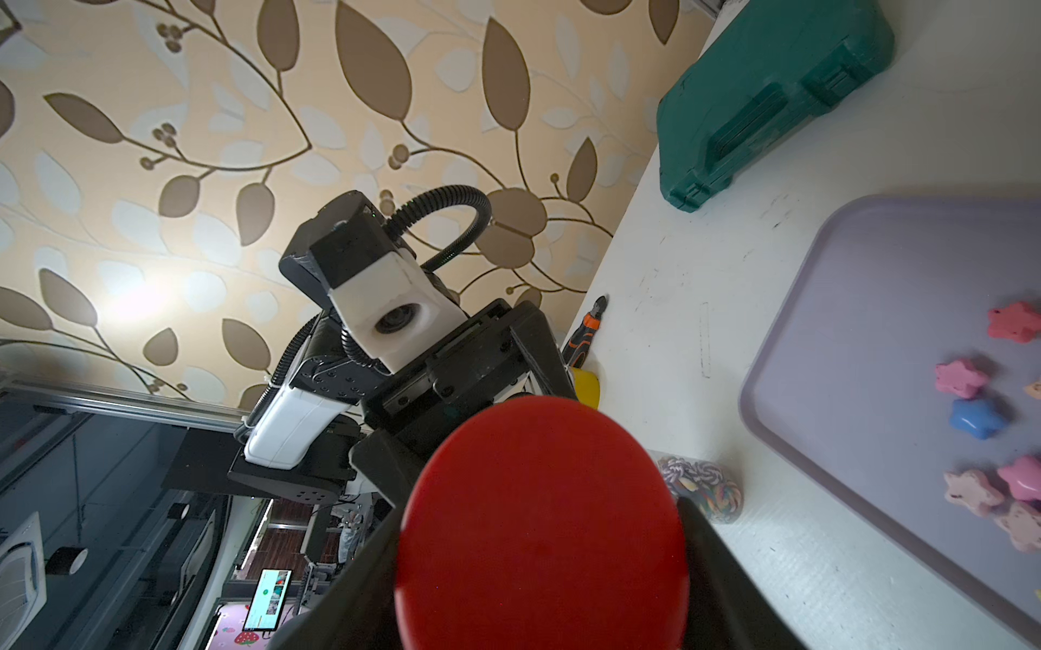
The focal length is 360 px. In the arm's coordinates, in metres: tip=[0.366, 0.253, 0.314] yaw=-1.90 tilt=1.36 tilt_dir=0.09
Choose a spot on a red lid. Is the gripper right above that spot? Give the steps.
Red lid: at (541, 523)
Where the gripper would land: (531, 525)
Offset right in the image ≈ 0.011 m
Offset up in the image ≈ -0.001 m
Image right, in the arm's axes = (cos(yaw), sin(yaw)) = (cos(-1.90), sin(-1.90)) = (-0.323, -0.946)
Image up, in the arm's axes = (-sin(yaw), cos(yaw)) = (0.946, -0.323)
Move = offset right · image right + offset up · image up = 0.011 · (-0.323, -0.946) + (-0.001) · (0.946, -0.323) = (-0.004, -0.010) m
Goal = tip + move = (0.366, 0.253) + (-0.004, -0.010) = (0.362, 0.243) m
Distance to move = √((-0.004)² + (-0.010)²) = 0.011 m
Lined up (within 0.02 m)? 0.011 < 0.02, so yes
